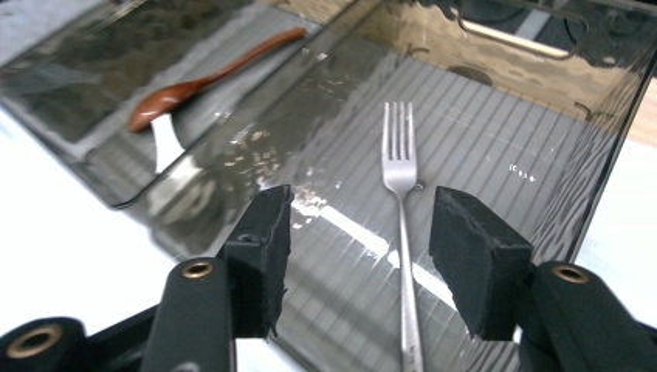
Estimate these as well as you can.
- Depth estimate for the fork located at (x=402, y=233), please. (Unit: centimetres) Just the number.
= 21.2
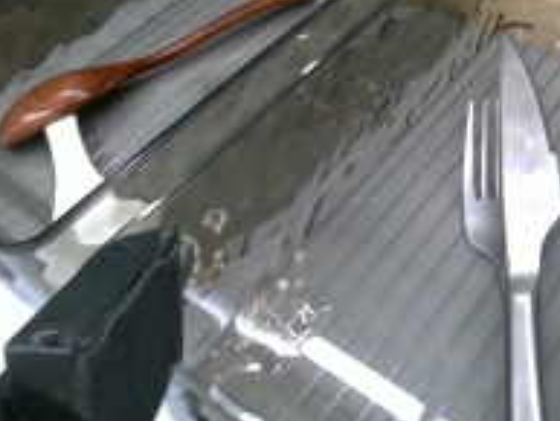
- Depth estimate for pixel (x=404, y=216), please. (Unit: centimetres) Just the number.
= 24.9
